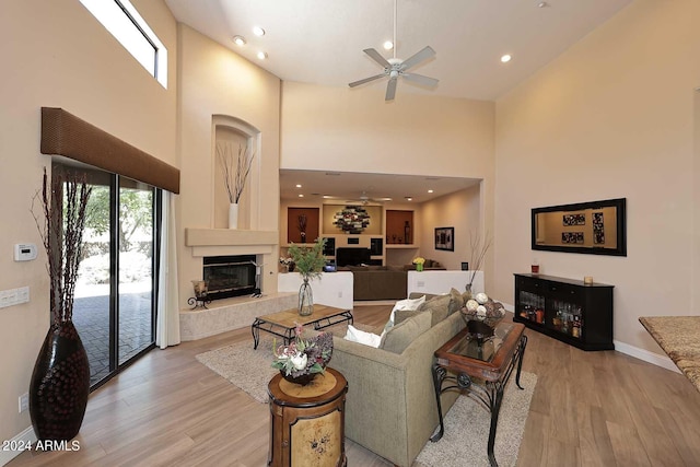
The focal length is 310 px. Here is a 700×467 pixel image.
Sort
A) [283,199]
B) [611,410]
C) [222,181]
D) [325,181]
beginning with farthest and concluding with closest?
[283,199]
[325,181]
[222,181]
[611,410]

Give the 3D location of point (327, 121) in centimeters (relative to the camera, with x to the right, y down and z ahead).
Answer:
(-46, -231, 639)

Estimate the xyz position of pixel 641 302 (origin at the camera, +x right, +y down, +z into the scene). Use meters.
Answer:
(3.91, 0.92, 4.15)

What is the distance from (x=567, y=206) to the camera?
522 cm

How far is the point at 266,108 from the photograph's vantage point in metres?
5.95

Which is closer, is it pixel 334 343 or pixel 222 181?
pixel 334 343

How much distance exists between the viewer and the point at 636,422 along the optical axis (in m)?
2.68

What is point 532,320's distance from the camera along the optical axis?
5.38m

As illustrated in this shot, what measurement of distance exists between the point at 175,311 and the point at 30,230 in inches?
93.7

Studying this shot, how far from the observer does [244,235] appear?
18.1ft

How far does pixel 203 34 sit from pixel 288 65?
1.42 metres

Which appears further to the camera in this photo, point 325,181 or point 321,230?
point 321,230

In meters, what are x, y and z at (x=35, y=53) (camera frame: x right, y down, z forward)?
(-2.34, -1.34, 2.30)

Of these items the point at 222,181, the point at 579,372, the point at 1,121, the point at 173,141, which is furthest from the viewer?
the point at 222,181

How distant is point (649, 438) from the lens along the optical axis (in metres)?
2.47

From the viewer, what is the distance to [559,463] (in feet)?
7.14

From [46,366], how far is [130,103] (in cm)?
275

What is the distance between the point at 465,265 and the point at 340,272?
294 centimetres

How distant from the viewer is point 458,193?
8.78 metres

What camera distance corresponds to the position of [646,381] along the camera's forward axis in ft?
11.4

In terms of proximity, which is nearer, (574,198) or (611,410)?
(611,410)

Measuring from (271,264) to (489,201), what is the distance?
4.96 meters

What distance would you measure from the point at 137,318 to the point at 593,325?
6.31m
